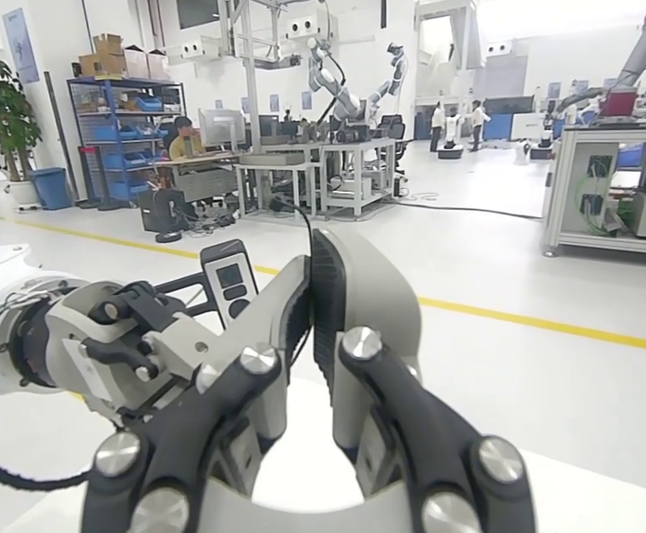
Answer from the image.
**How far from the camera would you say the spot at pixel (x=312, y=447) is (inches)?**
About 20.2 in

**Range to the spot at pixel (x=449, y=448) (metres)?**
About 0.069 m

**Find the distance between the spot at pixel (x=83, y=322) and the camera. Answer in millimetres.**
About 180 mm

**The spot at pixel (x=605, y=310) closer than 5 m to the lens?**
Yes

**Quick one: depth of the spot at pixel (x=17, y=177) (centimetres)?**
About 480.7 cm

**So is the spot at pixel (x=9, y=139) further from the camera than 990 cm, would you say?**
No

